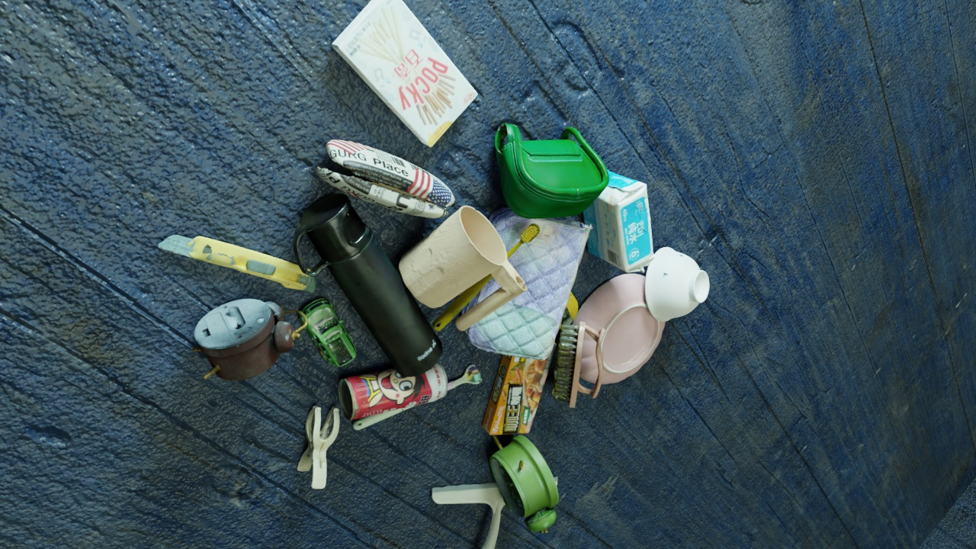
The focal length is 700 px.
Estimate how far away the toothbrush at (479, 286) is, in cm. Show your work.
Edges: (538, 225), (434, 329)
True span parallel to the image plane ≈ 18.2 cm
Span in pixels = √((538 − 434)² + (329 − 225)²) = 147 px
Distance = focal length × true span ÷ span in pixels = 700 × 18.2 ÷ 147 = 86.7 cm
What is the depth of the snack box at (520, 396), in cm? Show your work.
Edges: (527, 358), (503, 435)
True span parallel to the image plane ≈ 11.9 cm
Span in pixels = √((527 − 503)² + (435 − 358)²) = 81 px
Distance = focal length × true span ÷ span in pixels = 700 × 11.9 ÷ 81 = 102.8 cm
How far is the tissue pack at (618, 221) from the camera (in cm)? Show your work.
Edges: (611, 171), (622, 270)
True span parallel to the image plane ≈ 13.9 cm
Span in pixels = √((622 − 611)² + (270 − 171)²) = 100 px
Distance = focal length × true span ÷ span in pixels = 700 × 13.9 ÷ 100 = 97.3 cm
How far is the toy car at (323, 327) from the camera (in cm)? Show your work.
Edges: (309, 301), (346, 364)
True span parallel to the image plane ≈ 8.7 cm
Span in pixels = √((346 − 309)² + (364 − 301)²) = 73 px
Distance = focal length × true span ÷ span in pixels = 700 × 8.7 ÷ 73 = 83.4 cm
